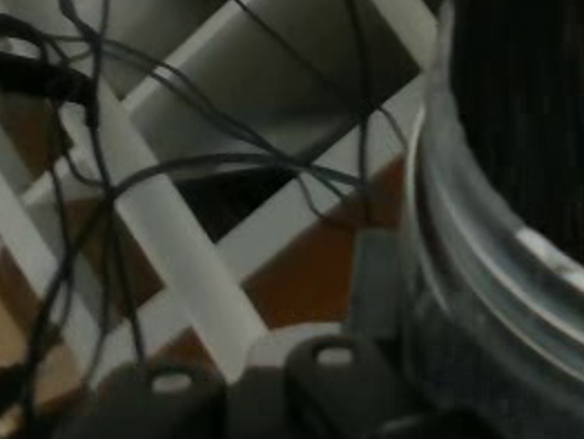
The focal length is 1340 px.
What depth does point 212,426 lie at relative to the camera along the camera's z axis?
14.1 cm

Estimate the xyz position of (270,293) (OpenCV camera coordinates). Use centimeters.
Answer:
(-2.1, 7.5, 139.7)

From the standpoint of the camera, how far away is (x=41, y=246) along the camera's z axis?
1.554m

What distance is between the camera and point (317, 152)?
1374mm

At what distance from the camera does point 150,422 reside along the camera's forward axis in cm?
13.3

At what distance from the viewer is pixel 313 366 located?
142 mm

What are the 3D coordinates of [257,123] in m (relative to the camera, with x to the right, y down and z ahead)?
(-0.040, -0.109, 1.536)

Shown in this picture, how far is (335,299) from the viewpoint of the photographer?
1.374m

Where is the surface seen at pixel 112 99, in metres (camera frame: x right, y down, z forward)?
(-0.102, -0.069, 0.775)

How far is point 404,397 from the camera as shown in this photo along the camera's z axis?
134mm

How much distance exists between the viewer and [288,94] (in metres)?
1.513

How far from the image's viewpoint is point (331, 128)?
148.9cm
